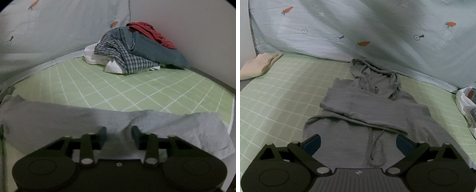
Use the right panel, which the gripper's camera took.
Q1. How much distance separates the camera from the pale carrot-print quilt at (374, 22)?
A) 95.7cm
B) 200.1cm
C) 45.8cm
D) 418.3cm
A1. C

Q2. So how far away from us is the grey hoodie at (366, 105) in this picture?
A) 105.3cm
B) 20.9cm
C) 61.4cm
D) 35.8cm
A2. D

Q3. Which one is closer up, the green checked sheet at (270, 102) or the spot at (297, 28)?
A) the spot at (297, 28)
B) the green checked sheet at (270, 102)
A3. B

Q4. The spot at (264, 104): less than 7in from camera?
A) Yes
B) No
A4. B

